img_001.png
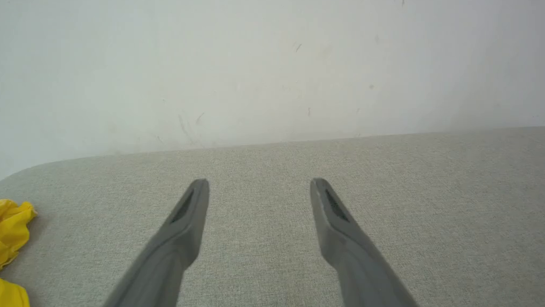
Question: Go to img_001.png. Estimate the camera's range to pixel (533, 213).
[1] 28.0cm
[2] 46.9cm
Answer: 1

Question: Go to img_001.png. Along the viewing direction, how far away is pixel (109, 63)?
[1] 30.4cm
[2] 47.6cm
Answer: 2

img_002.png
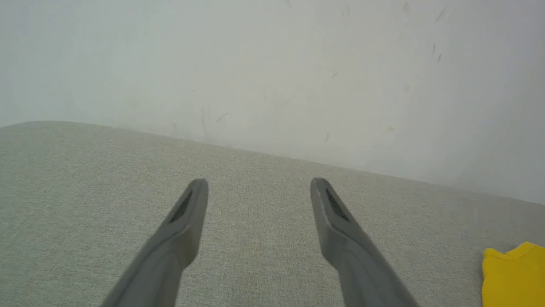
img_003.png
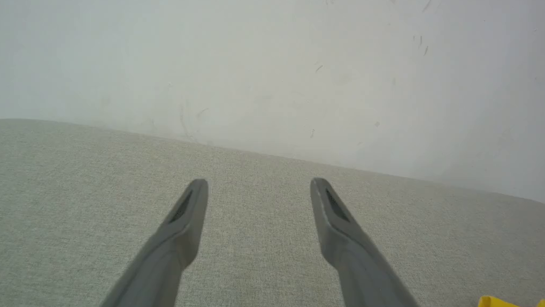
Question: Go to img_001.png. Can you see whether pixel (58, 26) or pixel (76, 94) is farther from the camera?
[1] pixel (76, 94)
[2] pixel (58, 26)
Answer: 1

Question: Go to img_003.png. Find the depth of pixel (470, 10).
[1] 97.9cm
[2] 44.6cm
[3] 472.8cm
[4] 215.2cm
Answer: 2

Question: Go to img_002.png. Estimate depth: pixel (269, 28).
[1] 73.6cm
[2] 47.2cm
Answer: 2

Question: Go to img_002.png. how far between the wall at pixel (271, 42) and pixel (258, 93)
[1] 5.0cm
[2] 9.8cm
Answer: 2

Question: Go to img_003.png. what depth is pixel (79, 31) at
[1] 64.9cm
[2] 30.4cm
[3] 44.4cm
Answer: 3

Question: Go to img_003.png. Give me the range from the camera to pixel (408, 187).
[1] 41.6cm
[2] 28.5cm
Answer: 1

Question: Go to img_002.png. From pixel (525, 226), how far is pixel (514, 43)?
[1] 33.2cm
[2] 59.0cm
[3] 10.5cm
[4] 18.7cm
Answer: 1

